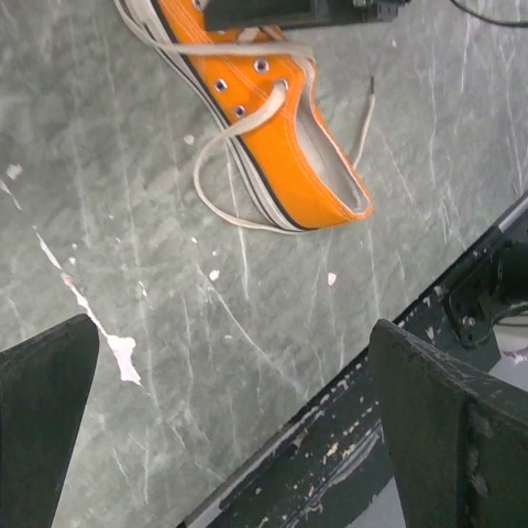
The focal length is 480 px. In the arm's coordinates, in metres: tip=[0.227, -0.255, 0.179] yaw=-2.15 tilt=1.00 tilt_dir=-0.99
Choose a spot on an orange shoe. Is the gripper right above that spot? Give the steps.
Orange shoe: pixel (250, 70)
Spot straight below the gripper: (97, 292)
Gap right in the image: about 0.074 m
Gap up in the image: about 0.135 m
Image right, in the arm's axes = (cos(yaw), sin(yaw)) = (cos(-2.15), sin(-2.15)) = (-0.547, -0.837)
Image up, in the arm's axes = (-sin(yaw), cos(yaw)) = (0.837, -0.547)
Move = gap right * image right + gap up * image up = 0.074 * (-0.547, -0.837) + 0.135 * (0.837, -0.547) = (0.073, -0.136) m
Target = tip + move = (0.227, -0.255) + (0.073, -0.136) = (0.300, -0.391) m
Length of the move = sqrt(0.073^2 + (-0.136)^2) = 0.154 m
Lined up (within 0.02 m)? 0.154 >= 0.02, so no
